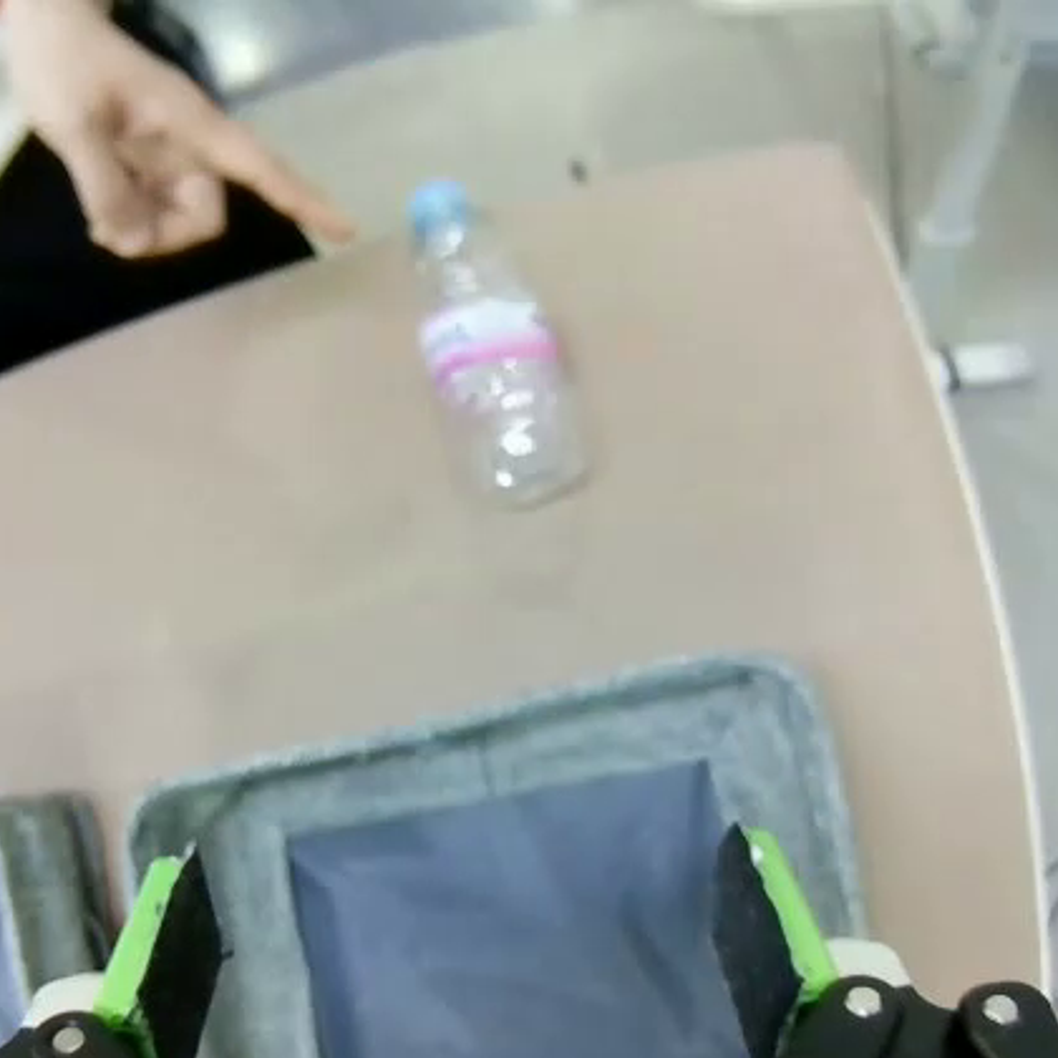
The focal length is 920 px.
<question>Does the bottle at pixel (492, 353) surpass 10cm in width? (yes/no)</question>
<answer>no</answer>
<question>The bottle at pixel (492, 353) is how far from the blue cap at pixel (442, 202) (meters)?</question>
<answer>I get 0.099m.</answer>
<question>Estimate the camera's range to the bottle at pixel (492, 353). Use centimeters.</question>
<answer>It's roughly 40.4cm from the lens.</answer>
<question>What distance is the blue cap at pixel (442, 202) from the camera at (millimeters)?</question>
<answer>Somewhere near 435mm.</answer>
